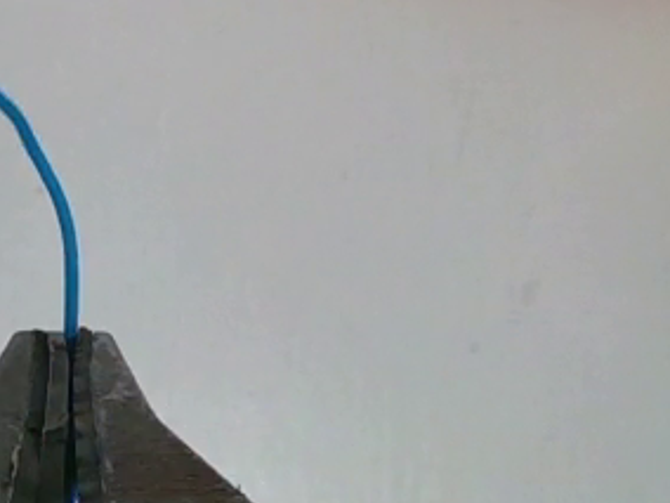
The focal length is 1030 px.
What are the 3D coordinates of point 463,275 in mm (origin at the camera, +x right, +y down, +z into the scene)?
(33, 6, 298)

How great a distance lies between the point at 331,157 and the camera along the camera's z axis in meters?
0.284

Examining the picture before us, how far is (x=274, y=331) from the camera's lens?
26.6 centimetres

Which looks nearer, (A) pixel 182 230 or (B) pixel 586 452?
(A) pixel 182 230

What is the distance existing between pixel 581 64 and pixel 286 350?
13.7cm

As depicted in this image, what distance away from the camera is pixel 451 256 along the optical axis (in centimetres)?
29.7

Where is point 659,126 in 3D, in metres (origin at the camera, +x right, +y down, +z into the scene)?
(0.096, -0.039, 0.346)

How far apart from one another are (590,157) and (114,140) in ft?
0.491

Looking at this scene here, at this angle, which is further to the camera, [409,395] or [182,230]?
[409,395]

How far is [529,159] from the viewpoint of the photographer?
1.044 ft

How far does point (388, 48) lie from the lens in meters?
0.301

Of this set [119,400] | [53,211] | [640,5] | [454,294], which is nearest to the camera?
[119,400]

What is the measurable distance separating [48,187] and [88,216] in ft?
0.040

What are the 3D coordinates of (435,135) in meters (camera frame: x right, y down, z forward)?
(0.026, -0.033, 0.303)

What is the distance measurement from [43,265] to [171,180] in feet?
0.134

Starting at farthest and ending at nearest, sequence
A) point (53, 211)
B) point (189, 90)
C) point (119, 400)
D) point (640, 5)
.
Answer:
point (640, 5), point (189, 90), point (53, 211), point (119, 400)

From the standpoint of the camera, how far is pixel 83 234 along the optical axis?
24.4cm

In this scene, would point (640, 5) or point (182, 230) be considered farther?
point (640, 5)

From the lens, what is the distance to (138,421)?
105mm

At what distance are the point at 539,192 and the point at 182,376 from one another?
0.124 metres

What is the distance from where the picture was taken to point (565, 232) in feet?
1.047

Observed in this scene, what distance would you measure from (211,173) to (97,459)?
0.178 m

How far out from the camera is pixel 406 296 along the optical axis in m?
0.288
